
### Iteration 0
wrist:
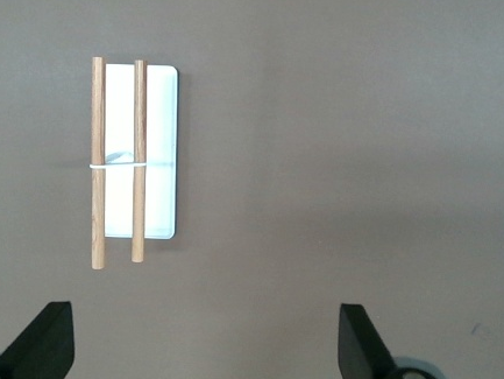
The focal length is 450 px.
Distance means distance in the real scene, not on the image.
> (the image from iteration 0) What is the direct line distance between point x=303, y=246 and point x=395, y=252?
approximately 134 mm

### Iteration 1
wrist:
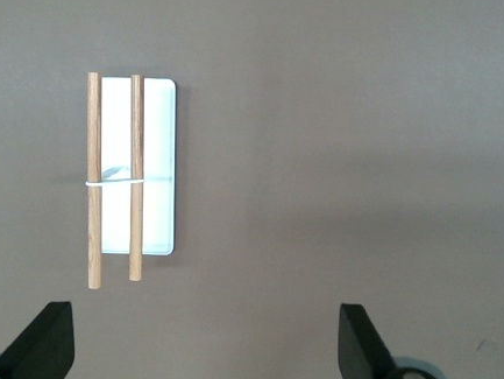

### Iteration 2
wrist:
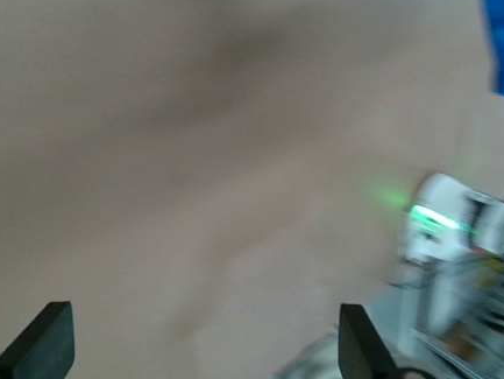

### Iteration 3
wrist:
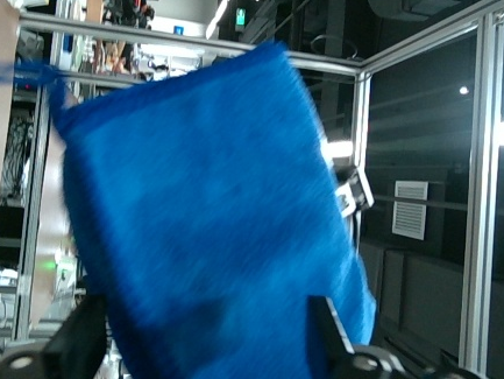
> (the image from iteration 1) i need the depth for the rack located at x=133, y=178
approximately 518 mm

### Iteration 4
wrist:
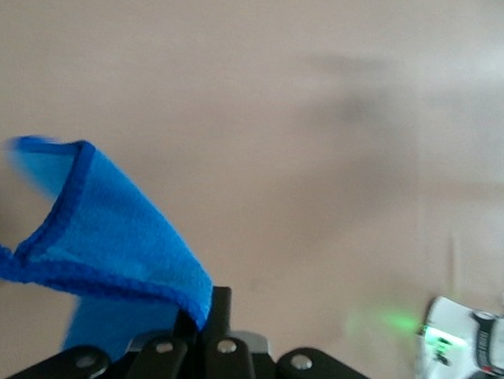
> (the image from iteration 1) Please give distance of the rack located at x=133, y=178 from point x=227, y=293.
approximately 233 mm
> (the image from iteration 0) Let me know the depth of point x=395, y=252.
approximately 669 mm
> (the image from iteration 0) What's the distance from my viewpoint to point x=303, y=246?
approximately 662 mm
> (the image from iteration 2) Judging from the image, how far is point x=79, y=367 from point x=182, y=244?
approximately 224 mm
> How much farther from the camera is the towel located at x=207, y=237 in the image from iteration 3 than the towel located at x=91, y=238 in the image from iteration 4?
24 mm
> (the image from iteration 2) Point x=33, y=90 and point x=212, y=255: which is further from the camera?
point x=212, y=255
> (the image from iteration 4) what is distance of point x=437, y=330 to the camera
approximately 1173 mm
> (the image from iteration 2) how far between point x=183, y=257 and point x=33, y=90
approximately 334 mm
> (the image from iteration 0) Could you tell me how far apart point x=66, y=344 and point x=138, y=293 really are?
approximately 537 mm
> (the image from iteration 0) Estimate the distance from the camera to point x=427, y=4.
approximately 608 mm
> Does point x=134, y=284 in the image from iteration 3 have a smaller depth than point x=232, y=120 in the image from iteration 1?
yes
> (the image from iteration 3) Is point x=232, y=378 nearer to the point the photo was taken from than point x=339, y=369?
no
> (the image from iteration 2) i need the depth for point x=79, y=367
approximately 645 mm
